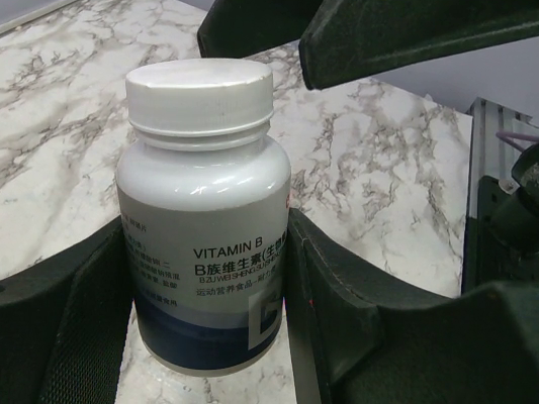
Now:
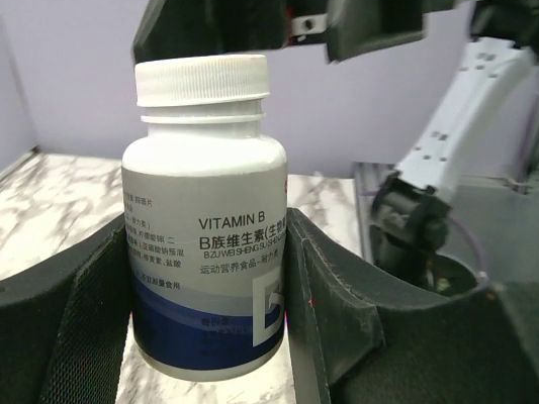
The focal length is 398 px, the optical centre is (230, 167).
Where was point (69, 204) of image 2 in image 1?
[152, 46]
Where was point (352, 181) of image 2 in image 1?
[471, 119]
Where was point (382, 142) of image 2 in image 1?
[526, 86]
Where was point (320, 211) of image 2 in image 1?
[427, 141]
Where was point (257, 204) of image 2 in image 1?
moved
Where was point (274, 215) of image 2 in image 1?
moved
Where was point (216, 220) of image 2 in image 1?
moved
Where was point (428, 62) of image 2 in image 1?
out of view
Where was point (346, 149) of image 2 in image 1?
[477, 81]
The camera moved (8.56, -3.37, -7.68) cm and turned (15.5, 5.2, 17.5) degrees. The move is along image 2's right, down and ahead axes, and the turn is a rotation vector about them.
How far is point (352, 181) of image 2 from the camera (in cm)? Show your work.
Match in image 1: (471, 119)
Lens distortion: small
Corrected for the turn = (471, 119) rotated by (-15.5, -5.2, -17.5) degrees = (413, 165)
Parallax in x = 413 − 352 = 61 px
Pixels from centre = 413 − 230 = 183 px
Depth = (focal length × move right − pixels from centre × move ahead) / parallax = (398 × 8.56 − 183 × (-7.68)) / 61 = (3406.88 − (-1405.44)) / 61 = 4812.32 / 61 = 78.9 cm
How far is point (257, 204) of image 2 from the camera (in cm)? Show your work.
Match in image 1: it moved, so can't triangulate
Depth by eye ≈ 10.3 cm
